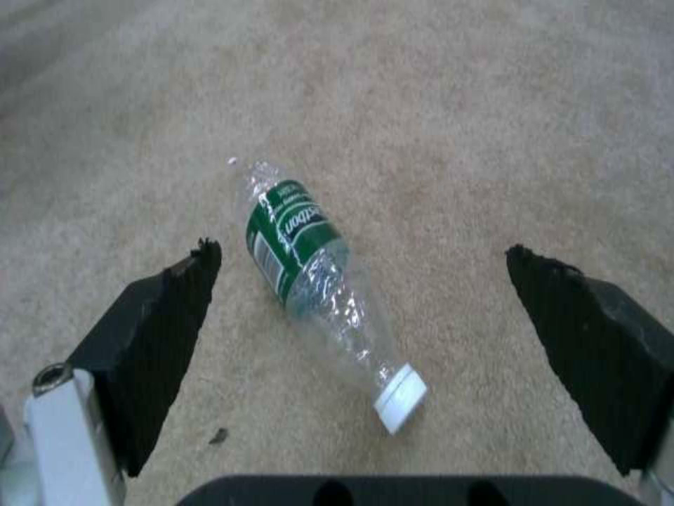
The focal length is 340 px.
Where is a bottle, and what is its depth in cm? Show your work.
Position in the image: (305, 261)
Opposite edges: (289, 317), (366, 271)
Size in pixels = √((366 − 289)² + (317 − 271)²) = 90 px
True size ≈ 5.9 cm
Depth = focal length × true size / size in pixels = 340 × 5.9 / 90 = 22.3 cm
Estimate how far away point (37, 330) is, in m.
0.275
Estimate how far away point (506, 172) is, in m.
0.348
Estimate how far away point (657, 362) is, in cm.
6.9
